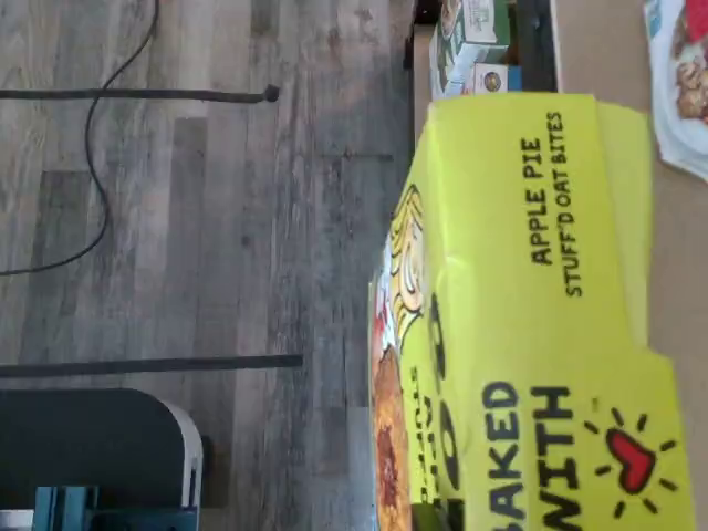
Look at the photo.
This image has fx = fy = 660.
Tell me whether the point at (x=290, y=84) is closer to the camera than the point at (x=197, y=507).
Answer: Nope.
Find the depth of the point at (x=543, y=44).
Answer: 39 cm.
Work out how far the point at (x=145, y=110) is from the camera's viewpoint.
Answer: 116 cm.
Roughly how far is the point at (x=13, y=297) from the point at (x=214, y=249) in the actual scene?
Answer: 31 cm.
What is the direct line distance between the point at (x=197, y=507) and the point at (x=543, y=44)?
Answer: 52 cm.
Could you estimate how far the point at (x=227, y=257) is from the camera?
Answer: 108 cm.
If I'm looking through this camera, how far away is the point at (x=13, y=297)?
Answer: 105 cm.
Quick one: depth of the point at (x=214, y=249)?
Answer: 109 cm.
